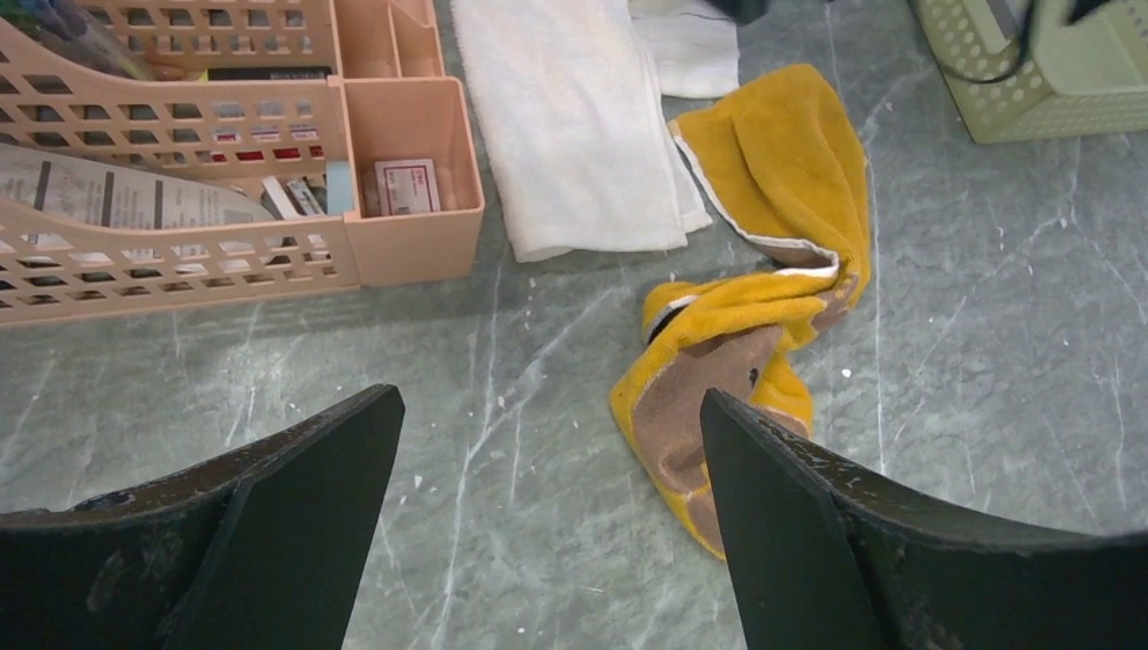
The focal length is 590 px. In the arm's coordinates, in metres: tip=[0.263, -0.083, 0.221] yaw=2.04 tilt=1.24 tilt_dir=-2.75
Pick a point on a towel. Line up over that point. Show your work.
Towel: pixel (770, 148)
Spot straight below the gripper: (477, 477)
Error right in the image ≈ 0.203 m
Error up in the image ≈ 0.249 m
Image right, in the arm's axes = (cos(yaw), sin(yaw)) = (cos(2.04), sin(2.04)) = (-0.452, 0.892)
Image up, in the arm's axes = (-sin(yaw), cos(yaw)) = (-0.892, -0.452)
Move = error right * image right + error up * image up = 0.203 * (-0.452, 0.892) + 0.249 * (-0.892, -0.452) = (-0.314, 0.069) m
Target = tip + move = (0.263, -0.083) + (-0.314, 0.069) = (-0.051, -0.014) m
Distance to move = sqrt((-0.314)^2 + 0.069^2) = 0.321 m
Lined up before the move (within 0.02 m)? 0.321 >= 0.02, so no
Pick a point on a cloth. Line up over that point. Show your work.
Cloth: pixel (600, 192)
Spot straight below the gripper: (477, 477)
Error right in the image ≈ 0.069 m
Error up in the image ≈ 0.194 m
Image right, in the arm's axes = (cos(yaw), sin(yaw)) = (cos(2.04), sin(2.04)) = (-0.452, 0.892)
Image up, in the arm's axes = (-sin(yaw), cos(yaw)) = (-0.892, -0.452)
Move = error right * image right + error up * image up = 0.069 * (-0.452, 0.892) + 0.194 * (-0.892, -0.452) = (-0.204, -0.026) m
Target = tip + move = (0.263, -0.083) + (-0.204, -0.026) = (0.059, -0.109) m
Distance to move = sqrt((-0.204)^2 + (-0.026)^2) = 0.206 m
Lined up before the move (within 0.02 m)? 0.206 >= 0.02, so no
